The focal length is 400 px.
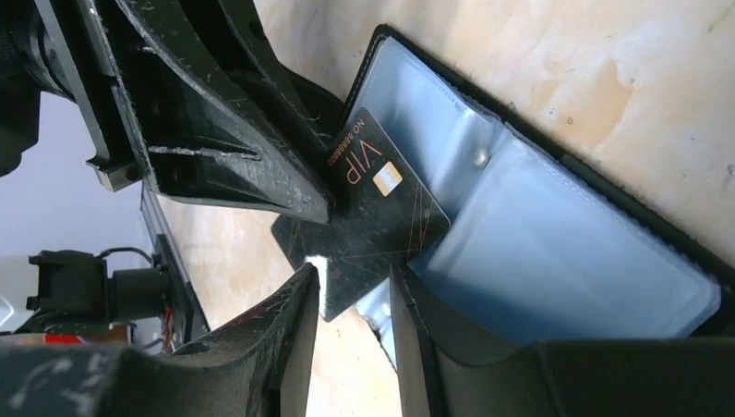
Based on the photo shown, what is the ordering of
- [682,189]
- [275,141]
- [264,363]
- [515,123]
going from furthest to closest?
[275,141], [515,123], [682,189], [264,363]

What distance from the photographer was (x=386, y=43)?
6.18 inches

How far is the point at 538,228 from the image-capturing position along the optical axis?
0.105 m

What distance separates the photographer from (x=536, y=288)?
0.105 m

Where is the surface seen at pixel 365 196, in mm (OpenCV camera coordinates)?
(-1, -5, 152)

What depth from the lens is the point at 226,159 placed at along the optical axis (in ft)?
0.542

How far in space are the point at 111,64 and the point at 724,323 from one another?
0.195 m

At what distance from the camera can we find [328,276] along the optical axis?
168 mm

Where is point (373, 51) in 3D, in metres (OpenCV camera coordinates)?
(0.003, -0.067, 0.171)

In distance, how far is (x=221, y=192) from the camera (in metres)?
0.173

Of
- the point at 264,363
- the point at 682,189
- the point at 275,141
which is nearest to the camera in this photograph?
the point at 264,363

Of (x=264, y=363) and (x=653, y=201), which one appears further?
(x=653, y=201)

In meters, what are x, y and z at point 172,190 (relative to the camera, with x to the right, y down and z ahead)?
(-0.085, -0.008, 0.173)

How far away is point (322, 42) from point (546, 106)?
0.137 m

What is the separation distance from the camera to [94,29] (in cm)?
14.3

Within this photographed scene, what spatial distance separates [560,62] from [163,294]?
0.498m

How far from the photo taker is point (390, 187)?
14.5cm

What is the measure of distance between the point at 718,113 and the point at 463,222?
6.6cm

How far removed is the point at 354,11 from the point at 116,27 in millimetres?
99

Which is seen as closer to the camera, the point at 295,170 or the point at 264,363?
the point at 264,363

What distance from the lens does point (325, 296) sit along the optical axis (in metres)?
0.169

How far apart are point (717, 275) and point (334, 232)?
0.390ft

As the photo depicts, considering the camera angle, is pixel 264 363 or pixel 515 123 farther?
pixel 515 123
